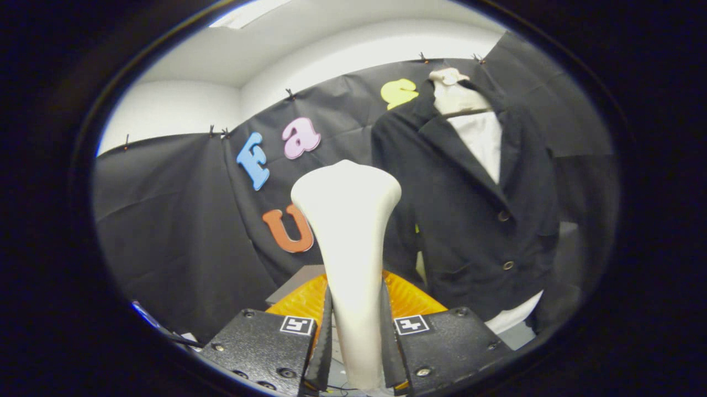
1. what is distance of the surface at (367, 72) to the camera
Approx. 0.675m
2. Check if the surface at (486, 172) is closer to camera than the surface at (209, 192).
Yep
3. Estimate the camera's range to the surface at (215, 139).
Approx. 0.724m
4. distance camera the surface at (264, 280)
Approx. 0.863m
5. Say the depth of the surface at (336, 273).
Approx. 0.112m
6. What's the distance from my viewpoint to the surface at (347, 242)?
Approx. 0.120m
